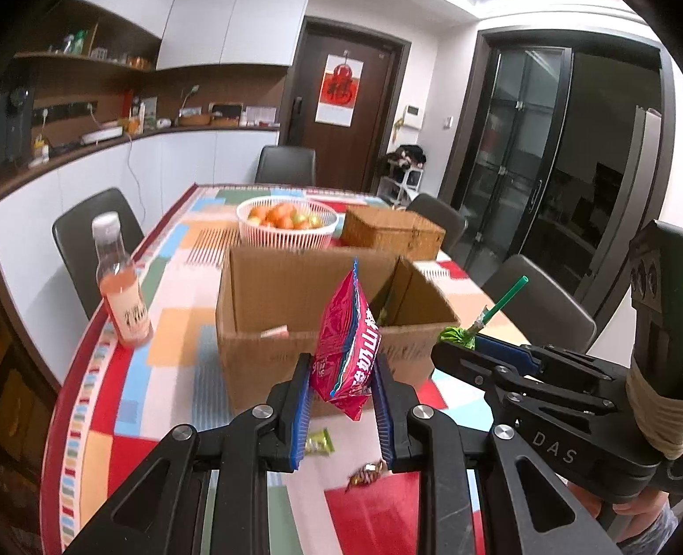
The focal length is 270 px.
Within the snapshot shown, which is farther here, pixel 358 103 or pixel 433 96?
pixel 358 103

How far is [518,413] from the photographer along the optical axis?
84 mm

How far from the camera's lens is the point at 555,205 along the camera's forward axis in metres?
2.558

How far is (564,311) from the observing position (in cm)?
52.4

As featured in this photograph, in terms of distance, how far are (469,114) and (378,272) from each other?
1.942 meters

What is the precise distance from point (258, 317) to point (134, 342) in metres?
0.201

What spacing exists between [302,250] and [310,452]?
0.236 metres

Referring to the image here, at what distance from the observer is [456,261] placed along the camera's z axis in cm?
196.9

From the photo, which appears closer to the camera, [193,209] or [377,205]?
[193,209]

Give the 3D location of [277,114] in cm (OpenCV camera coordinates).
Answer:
(-50.8, -131.5, 184.8)

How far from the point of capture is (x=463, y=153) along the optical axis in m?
1.759

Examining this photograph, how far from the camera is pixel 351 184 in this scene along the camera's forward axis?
8.457 ft

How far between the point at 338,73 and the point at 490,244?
1.925 meters

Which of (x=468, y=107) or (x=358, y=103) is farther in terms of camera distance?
(x=358, y=103)

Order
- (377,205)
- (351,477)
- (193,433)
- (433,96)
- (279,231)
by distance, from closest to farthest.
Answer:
(193,433)
(351,477)
(279,231)
(377,205)
(433,96)

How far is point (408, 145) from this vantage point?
7.220 feet

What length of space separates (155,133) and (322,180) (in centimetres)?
158.4

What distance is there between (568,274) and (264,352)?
349.5 centimetres

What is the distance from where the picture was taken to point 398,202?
224.3 centimetres

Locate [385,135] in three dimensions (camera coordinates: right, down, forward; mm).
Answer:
(392, -1298, 2198)

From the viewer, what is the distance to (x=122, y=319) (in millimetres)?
277

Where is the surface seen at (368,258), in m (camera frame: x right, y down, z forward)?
(0.035, -0.025, 0.353)

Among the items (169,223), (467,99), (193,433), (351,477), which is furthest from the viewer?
(467,99)
